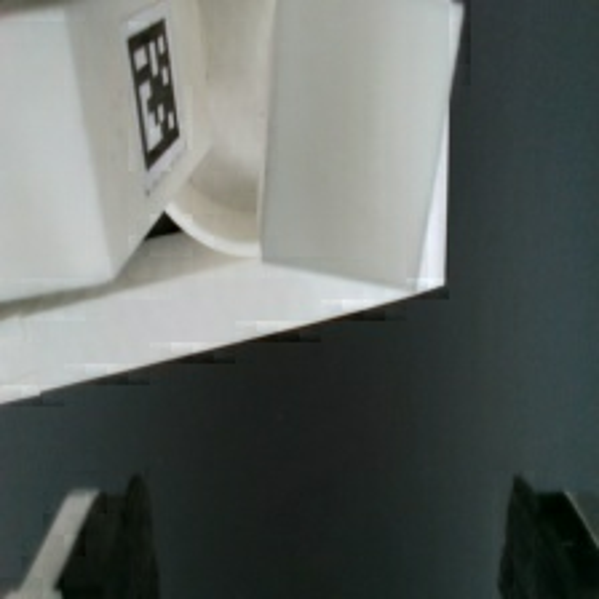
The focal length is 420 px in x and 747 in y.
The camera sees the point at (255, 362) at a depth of 20.9 cm.
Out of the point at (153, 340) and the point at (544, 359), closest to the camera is the point at (153, 340).
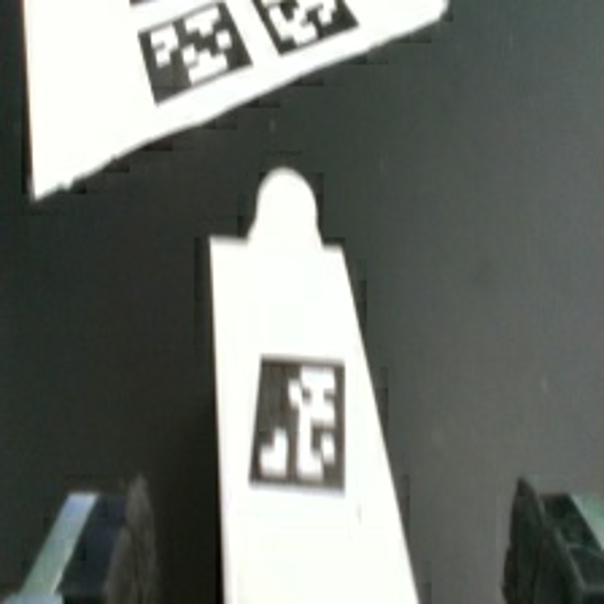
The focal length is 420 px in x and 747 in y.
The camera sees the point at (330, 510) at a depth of 8.5 cm.
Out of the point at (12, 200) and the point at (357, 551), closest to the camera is the point at (357, 551).
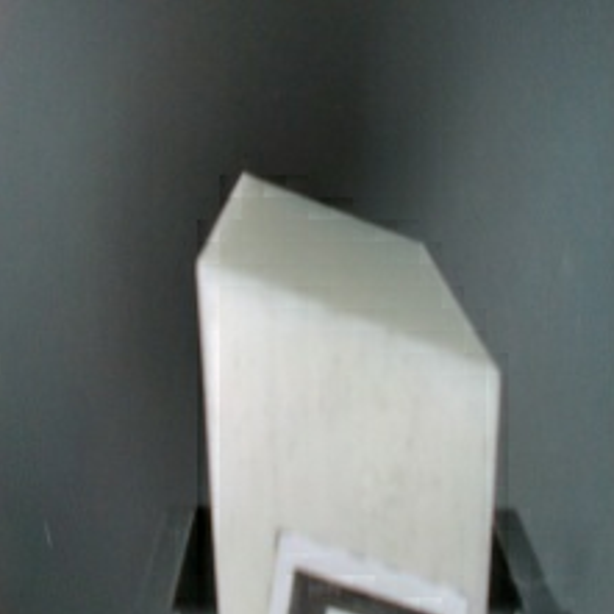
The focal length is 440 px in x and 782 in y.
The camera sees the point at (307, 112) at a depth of 11.5 cm.
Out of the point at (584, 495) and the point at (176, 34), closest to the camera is the point at (176, 34).
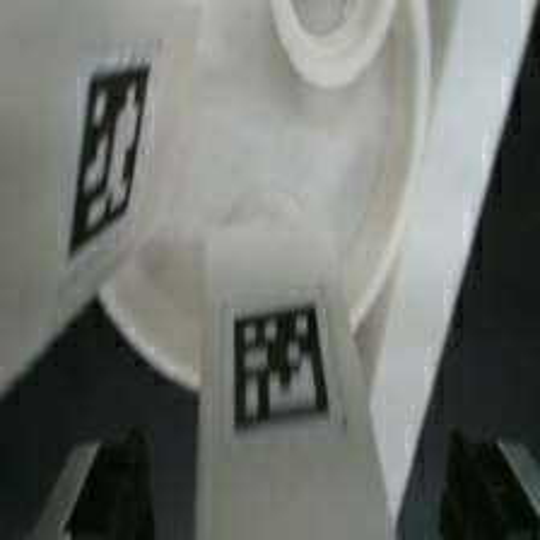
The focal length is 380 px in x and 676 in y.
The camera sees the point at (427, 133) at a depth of 10.7 cm.
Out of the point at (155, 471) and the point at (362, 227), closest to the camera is the point at (362, 227).
